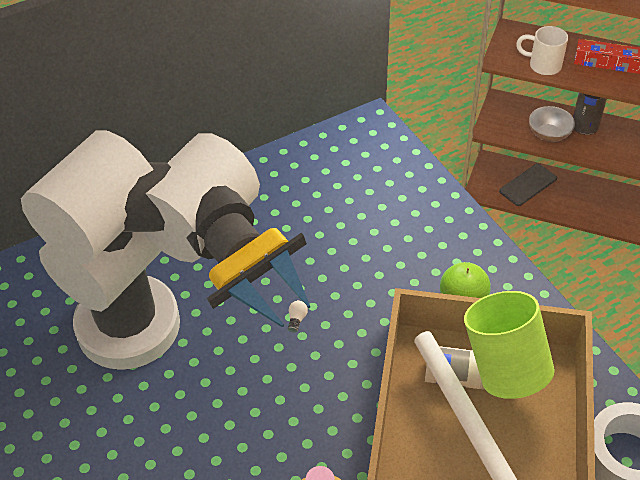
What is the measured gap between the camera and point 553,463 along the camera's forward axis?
1.19m

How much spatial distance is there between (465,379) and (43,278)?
63.2cm

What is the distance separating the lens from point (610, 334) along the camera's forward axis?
2185mm

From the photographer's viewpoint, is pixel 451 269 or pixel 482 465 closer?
pixel 482 465

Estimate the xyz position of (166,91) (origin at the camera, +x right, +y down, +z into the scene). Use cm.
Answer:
(-22.4, -21.7, 139.2)

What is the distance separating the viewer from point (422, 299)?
1.28 m

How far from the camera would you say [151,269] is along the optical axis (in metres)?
1.41

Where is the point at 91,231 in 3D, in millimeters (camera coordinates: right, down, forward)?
(-257, -10, 1073)

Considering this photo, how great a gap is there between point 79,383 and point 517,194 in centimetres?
145.9

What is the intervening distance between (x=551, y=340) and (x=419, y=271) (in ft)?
0.71

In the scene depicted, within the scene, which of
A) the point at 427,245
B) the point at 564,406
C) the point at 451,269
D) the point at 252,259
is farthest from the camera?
the point at 427,245

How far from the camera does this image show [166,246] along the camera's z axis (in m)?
1.17

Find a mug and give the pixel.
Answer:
(512, 351)

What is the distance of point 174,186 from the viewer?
1.11 metres

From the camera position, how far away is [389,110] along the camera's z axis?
162.2 centimetres

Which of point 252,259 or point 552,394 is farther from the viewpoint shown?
point 552,394

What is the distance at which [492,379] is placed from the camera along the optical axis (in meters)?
1.16

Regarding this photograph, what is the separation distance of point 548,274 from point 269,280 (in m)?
1.10
